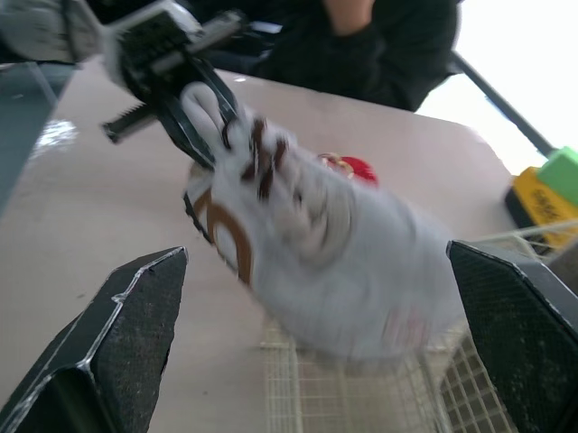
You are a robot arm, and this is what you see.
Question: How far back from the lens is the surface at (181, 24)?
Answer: 20.5 cm

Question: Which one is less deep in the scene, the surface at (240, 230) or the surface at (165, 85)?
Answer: The surface at (240, 230)

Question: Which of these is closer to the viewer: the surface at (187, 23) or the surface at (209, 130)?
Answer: The surface at (209, 130)

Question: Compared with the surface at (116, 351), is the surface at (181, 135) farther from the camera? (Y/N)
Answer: Y

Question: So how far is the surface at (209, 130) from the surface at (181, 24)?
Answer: 7.6 cm

